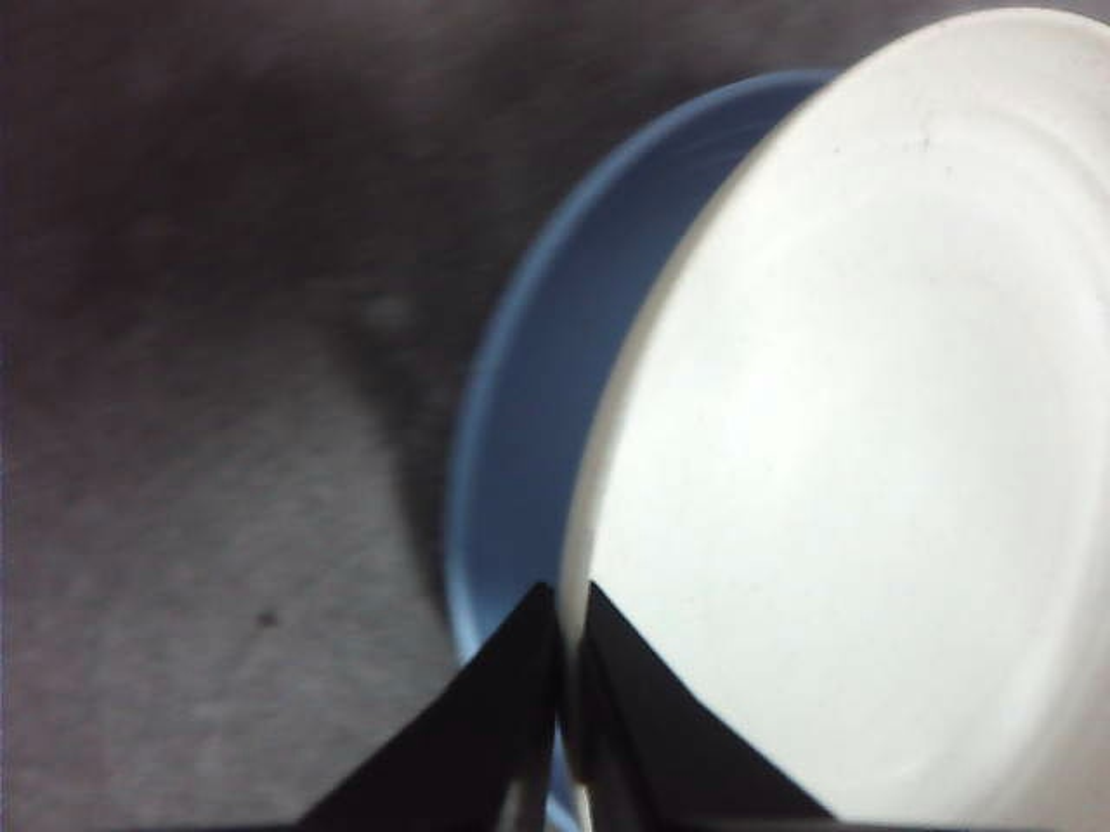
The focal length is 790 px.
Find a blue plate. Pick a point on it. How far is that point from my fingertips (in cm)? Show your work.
Where the fingertips would meet: at (574, 606), depth ≈ 12.3 cm
Blue plate: at (583, 278), depth ≈ 17.4 cm
Forward = object depth - fingertip depth = 17.4 - 12.3 = 5.1 cm
Right of the fingertips ≈ 0.2 cm
Down from the fingertips ≈ -6.0 cm
Total distance = √(forward² + right² + down²) = √(5.1² + 0.2² + (-6.0)²) = 7.9 cm
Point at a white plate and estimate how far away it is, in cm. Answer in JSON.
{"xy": [842, 507], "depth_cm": 15.1}
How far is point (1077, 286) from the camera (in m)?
0.188
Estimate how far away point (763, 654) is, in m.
0.143
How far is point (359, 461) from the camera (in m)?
0.169
